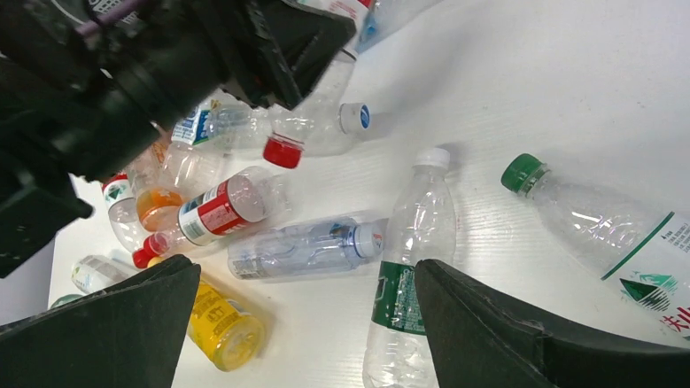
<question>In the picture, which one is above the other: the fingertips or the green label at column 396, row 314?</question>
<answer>In the picture, the fingertips are above the green label at column 396, row 314.</answer>
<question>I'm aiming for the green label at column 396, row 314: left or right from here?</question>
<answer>Going by the photo, right.</answer>
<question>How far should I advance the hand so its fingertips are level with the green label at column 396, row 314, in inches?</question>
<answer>Around 2.2 in forward.</answer>
